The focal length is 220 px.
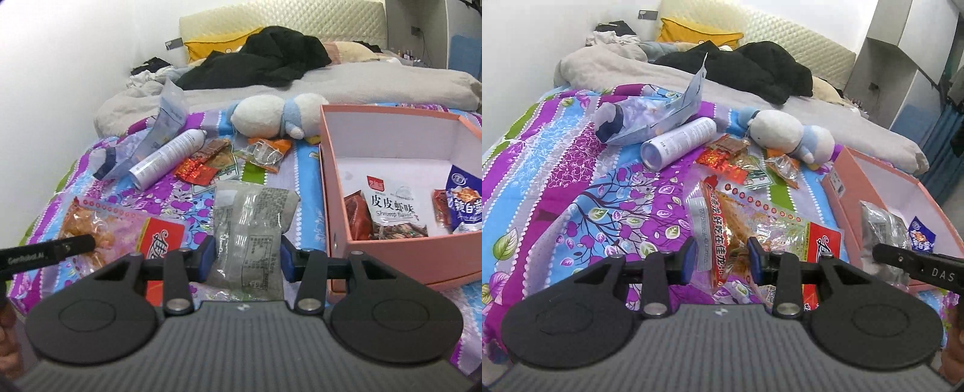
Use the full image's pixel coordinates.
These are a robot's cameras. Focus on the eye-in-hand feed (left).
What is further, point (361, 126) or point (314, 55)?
point (314, 55)

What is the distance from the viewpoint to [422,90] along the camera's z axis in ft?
1.758

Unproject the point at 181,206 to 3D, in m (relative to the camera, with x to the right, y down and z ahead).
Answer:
(-0.118, 0.037, 0.404)

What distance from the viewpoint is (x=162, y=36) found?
5.503 ft

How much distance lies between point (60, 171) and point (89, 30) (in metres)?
1.041

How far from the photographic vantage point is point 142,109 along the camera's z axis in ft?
2.518

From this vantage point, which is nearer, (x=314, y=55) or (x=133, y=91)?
(x=314, y=55)

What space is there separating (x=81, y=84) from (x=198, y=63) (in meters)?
0.847

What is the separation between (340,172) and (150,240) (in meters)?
0.350

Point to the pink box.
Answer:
[335, 192]

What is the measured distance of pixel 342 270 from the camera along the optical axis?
8.3 cm

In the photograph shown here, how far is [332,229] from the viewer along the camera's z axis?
24.1 centimetres

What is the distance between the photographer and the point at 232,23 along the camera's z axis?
1.497 metres

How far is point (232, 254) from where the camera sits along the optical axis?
13.2cm

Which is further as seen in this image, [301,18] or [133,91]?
[301,18]

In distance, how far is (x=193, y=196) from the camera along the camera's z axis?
16.69 inches

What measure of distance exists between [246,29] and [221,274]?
1.941m

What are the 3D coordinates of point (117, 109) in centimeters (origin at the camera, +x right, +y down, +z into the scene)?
(-52.7, -31.8, 77.7)
